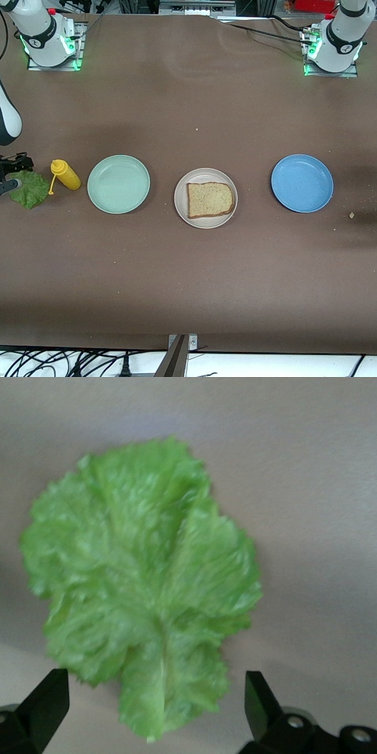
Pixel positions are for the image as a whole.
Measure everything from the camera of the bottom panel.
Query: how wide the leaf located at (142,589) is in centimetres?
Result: 11.0 cm
